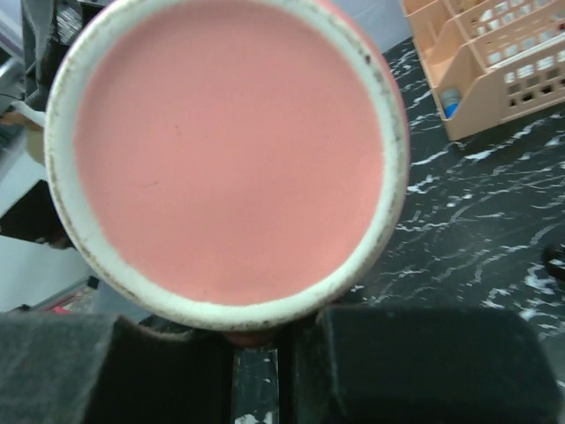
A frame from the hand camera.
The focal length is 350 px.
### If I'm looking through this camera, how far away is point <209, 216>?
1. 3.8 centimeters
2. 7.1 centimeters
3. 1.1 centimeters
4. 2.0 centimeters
2. 7.1 centimeters

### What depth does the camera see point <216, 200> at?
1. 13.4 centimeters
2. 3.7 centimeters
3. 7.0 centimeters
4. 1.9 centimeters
3. 7.0 centimeters

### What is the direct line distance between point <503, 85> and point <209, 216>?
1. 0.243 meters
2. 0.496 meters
2. 0.496 meters

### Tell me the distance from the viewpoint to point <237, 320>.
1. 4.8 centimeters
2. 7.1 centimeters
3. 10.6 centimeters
2. 7.1 centimeters

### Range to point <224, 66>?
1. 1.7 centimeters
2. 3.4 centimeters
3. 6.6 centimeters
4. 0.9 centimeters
3. 6.6 centimeters

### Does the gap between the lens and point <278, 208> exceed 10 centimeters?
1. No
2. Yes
1. No

